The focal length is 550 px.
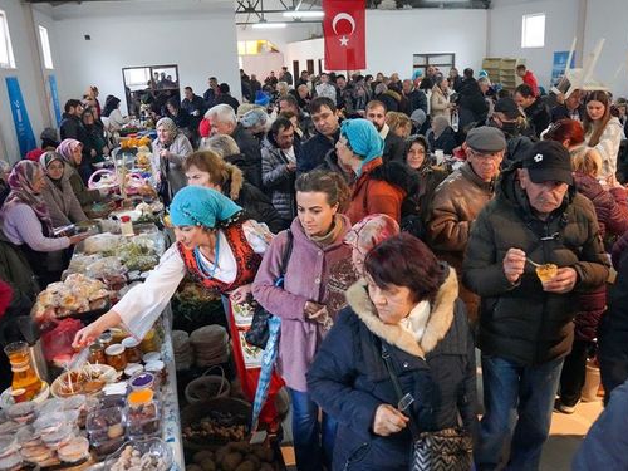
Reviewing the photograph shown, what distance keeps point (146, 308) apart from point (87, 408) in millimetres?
574

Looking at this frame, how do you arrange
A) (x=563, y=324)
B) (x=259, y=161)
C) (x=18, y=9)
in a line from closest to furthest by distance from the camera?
(x=563, y=324)
(x=259, y=161)
(x=18, y=9)

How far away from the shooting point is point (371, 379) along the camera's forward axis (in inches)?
69.8

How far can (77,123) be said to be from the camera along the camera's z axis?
8.60 meters

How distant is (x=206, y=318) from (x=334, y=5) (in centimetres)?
372

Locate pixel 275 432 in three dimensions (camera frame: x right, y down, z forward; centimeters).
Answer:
(-22, 112, 315)

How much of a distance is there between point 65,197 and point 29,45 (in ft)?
22.0

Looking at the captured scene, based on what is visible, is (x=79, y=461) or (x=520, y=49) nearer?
(x=79, y=461)

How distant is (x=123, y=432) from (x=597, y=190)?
8.69 feet

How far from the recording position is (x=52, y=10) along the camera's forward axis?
13.2m

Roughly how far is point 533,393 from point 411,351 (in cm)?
110

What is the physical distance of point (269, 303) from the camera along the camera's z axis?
2.48m

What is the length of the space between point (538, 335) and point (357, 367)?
0.98 m

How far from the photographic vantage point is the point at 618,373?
1897 millimetres

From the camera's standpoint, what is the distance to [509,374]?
247cm

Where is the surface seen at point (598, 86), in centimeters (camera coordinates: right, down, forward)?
(353, -186, 682)

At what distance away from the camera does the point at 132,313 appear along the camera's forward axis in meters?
2.68

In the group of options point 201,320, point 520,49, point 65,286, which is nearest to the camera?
point 65,286

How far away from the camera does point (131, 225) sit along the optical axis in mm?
4536

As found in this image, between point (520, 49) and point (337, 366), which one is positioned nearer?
point (337, 366)

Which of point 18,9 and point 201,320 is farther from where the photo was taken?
point 18,9

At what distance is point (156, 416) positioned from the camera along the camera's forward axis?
2.22 meters

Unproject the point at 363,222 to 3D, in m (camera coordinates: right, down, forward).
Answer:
(0.21, -0.05, 2.30)
